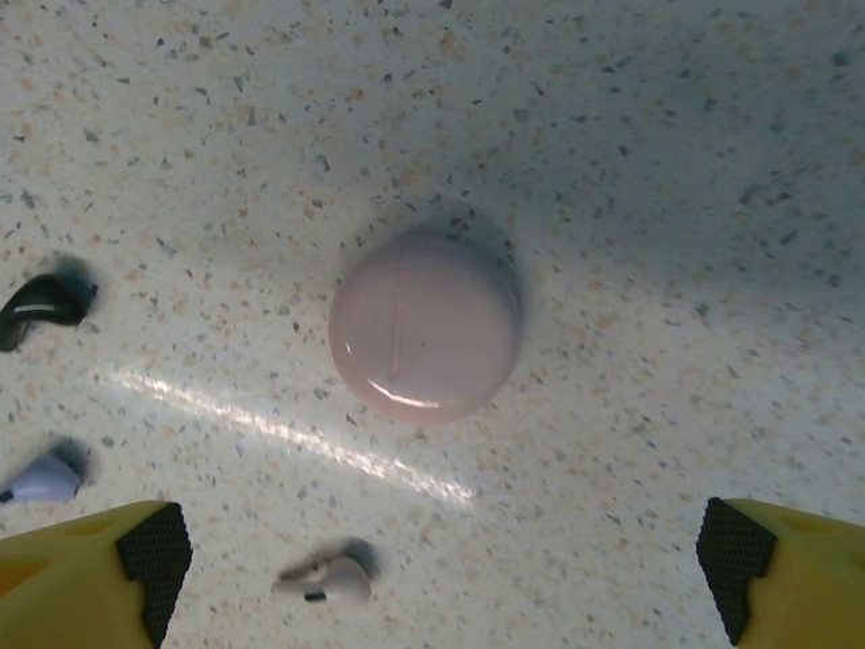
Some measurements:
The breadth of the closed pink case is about 0.049 metres.
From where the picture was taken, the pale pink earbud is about 0.161 metres away.
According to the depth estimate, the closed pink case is 0.137 metres from the camera.
